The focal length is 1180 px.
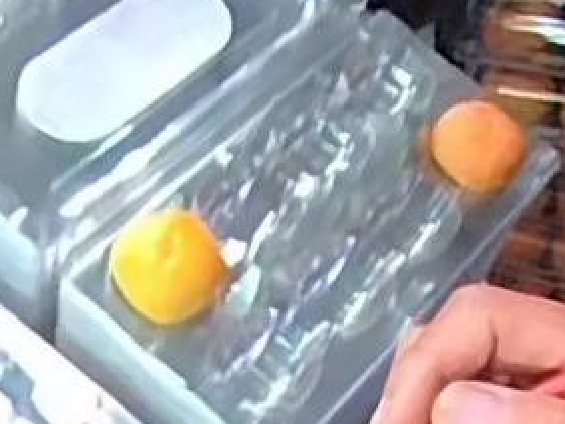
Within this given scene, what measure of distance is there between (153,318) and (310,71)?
0.177 m

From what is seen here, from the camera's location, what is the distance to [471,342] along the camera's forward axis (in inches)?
10.78

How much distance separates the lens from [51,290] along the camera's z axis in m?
0.591

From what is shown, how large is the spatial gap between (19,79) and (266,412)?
0.749 ft

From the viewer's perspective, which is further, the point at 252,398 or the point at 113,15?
the point at 113,15

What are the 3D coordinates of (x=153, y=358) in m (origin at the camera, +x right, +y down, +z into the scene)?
(-0.061, 0.070, 0.568)

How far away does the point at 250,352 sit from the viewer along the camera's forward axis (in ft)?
1.953

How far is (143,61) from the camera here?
0.670 m

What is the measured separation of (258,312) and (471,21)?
0.353 metres

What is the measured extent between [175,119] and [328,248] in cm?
11.6

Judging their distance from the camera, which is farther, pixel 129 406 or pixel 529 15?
pixel 529 15

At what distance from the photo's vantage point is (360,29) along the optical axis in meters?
0.680

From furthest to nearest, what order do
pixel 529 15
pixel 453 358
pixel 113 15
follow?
pixel 529 15 → pixel 113 15 → pixel 453 358

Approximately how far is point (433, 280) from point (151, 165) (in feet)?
0.569

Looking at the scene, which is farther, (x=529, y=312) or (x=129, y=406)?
(x=129, y=406)

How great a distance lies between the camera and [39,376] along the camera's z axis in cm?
60.4

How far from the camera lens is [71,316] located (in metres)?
0.591

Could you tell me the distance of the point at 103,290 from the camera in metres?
0.576

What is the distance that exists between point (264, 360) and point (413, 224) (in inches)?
5.05

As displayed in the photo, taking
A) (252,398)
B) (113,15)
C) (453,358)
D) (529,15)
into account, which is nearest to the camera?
(453,358)

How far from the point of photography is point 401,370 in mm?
276

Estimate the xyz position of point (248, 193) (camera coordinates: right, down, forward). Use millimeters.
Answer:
(-18, -10, 632)

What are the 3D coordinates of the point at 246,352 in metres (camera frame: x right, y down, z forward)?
(-0.018, 0.071, 0.596)
